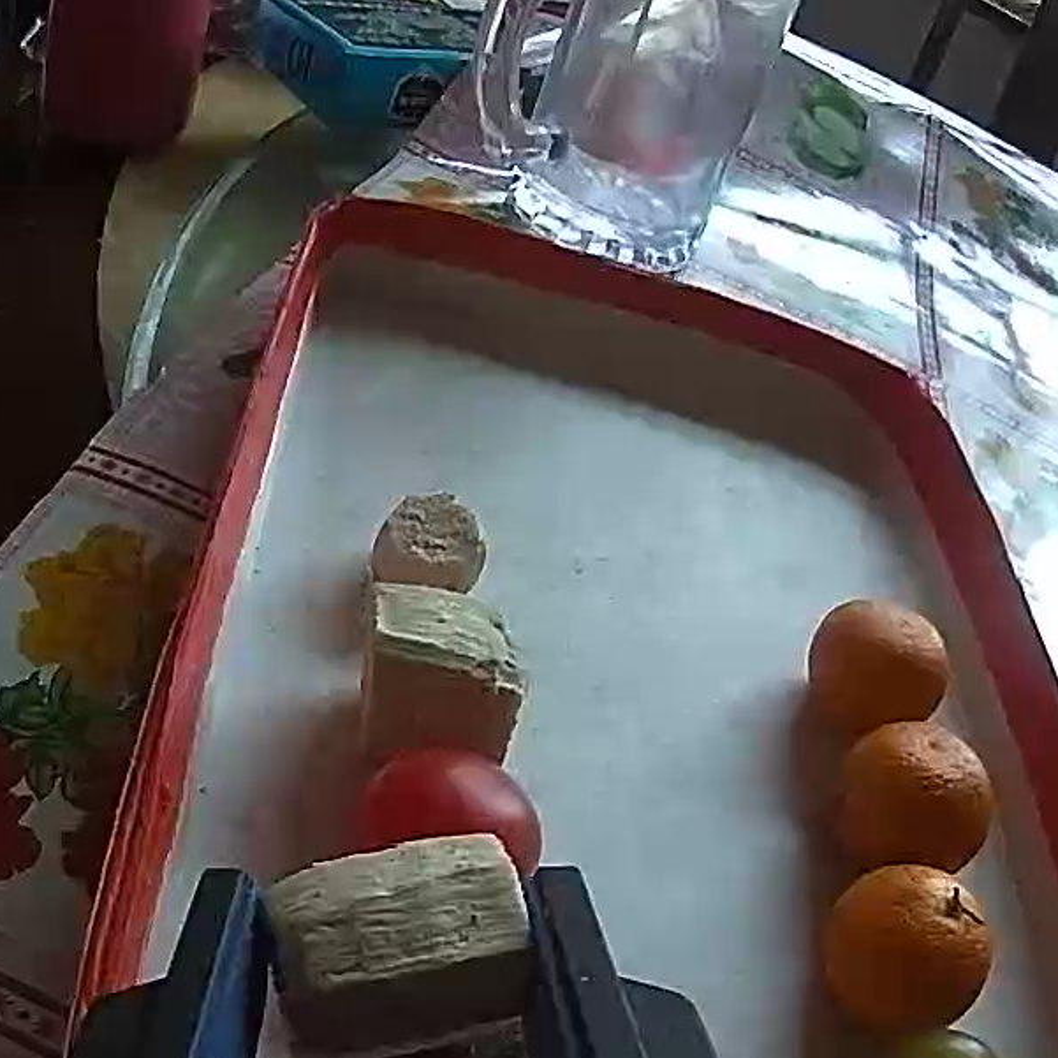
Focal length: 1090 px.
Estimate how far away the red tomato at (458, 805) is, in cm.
18.9
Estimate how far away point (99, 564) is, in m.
0.232
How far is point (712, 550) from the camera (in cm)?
28.1
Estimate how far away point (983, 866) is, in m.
0.227
